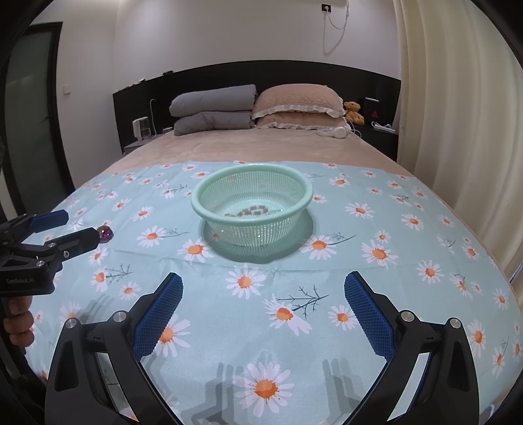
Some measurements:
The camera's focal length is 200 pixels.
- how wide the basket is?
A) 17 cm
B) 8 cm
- A
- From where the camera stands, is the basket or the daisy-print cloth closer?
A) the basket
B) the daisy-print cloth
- B
